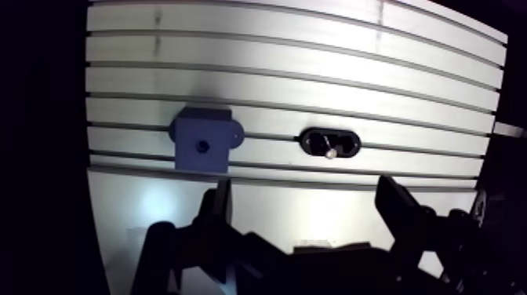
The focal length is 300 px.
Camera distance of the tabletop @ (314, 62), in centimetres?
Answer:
Somewhere near 44.2 centimetres.
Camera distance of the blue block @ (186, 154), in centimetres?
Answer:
Somewhere near 40.6 centimetres.
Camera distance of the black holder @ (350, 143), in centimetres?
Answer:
Somewhere near 45.8 centimetres.
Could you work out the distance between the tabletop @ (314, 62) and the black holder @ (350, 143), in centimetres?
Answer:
Around 13.8 centimetres.
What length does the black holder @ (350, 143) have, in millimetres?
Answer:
Around 111 millimetres, longest side.
